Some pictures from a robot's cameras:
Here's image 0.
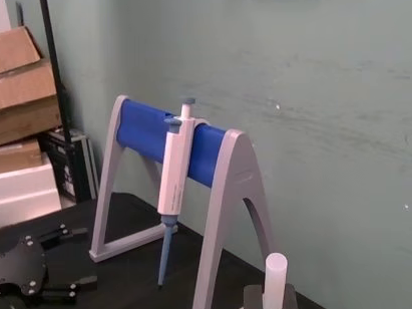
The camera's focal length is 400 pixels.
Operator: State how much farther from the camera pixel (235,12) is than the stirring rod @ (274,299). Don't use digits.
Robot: seventy-seven centimetres
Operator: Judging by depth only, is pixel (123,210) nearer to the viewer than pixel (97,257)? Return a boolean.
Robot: false
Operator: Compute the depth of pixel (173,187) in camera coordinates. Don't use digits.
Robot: forty-nine centimetres
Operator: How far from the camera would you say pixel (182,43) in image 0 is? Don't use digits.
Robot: one hundred nine centimetres
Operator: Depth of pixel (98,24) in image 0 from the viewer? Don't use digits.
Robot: one hundred forty-seven centimetres
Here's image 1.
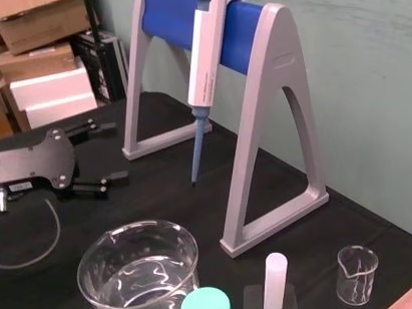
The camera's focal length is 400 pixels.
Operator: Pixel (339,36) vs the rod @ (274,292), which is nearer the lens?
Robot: the rod @ (274,292)
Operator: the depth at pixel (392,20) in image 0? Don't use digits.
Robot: sixty-three centimetres
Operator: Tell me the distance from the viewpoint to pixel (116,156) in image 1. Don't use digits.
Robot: sixty-nine centimetres
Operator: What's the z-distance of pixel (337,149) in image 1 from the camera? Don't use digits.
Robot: eighty-eight centimetres
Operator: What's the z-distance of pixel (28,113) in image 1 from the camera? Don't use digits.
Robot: one hundred seventy-three centimetres
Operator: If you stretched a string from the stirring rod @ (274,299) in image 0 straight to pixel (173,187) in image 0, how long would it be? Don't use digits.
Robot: thirty-five centimetres
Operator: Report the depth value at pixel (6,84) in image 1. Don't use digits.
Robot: one hundred seventy centimetres
